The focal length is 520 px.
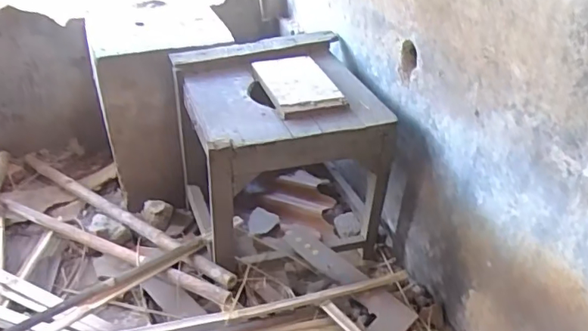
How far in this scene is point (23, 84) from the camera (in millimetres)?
1580

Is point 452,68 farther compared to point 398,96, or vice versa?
point 398,96

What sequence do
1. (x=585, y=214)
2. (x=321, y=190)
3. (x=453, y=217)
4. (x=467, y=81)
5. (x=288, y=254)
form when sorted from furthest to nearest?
(x=321, y=190), (x=288, y=254), (x=453, y=217), (x=467, y=81), (x=585, y=214)

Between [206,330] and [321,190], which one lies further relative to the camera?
[321,190]

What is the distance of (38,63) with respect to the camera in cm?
152.4

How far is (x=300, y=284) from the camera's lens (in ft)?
4.409

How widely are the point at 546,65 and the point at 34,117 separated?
1466mm

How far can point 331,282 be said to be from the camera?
132.0 cm

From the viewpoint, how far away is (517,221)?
965 millimetres

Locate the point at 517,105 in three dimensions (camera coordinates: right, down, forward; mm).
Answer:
(381, -103, 899)

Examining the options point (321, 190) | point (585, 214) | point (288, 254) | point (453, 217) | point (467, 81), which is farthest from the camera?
point (321, 190)

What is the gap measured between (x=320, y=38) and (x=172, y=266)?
2.450ft

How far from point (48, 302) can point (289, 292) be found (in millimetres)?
553

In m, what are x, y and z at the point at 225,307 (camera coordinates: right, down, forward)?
(-0.154, 0.320, 1.182)

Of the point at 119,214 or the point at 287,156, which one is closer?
the point at 287,156

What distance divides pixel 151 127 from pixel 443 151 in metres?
0.776

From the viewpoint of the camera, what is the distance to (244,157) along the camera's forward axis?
109.3cm

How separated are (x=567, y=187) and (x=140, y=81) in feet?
3.293

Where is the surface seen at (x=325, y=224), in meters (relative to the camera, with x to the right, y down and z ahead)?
(0.089, 0.169, 1.513)

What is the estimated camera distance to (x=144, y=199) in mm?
1562

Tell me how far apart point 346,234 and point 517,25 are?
28.75 inches

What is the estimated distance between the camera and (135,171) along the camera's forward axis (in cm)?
154.1

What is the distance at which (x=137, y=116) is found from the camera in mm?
1423
